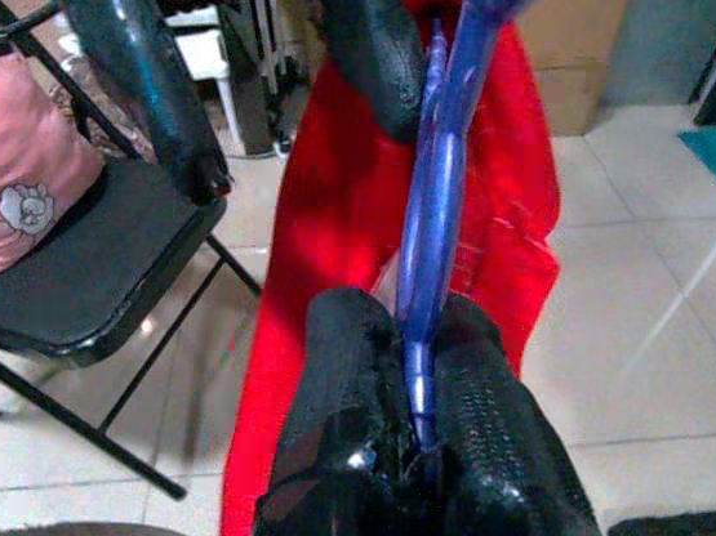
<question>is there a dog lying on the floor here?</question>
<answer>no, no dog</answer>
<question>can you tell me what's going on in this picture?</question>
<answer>black gripper fingers are around a long shiny blue piece above something bright red, with a folding chair off to the left on a pale tiled floor.</answer>
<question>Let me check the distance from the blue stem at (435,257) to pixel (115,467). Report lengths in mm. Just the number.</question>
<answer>1055</answer>
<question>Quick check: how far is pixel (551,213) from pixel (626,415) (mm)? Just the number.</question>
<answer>930</answer>
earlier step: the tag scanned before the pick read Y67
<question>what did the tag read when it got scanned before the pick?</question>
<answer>Y67</answer>
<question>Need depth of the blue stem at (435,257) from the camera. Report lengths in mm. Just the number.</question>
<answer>78</answer>
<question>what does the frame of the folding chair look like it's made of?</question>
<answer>metal tubing, looks like</answer>
